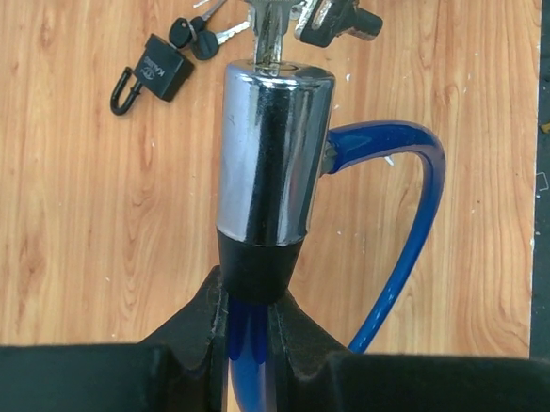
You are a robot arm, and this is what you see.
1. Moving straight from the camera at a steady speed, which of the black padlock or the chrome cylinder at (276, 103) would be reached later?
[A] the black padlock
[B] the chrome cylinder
A
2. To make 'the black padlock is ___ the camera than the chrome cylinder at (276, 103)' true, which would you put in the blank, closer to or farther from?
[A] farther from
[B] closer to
A
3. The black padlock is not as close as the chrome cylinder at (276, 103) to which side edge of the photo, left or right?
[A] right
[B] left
A
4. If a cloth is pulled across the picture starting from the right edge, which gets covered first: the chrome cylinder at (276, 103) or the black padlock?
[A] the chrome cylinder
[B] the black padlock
A
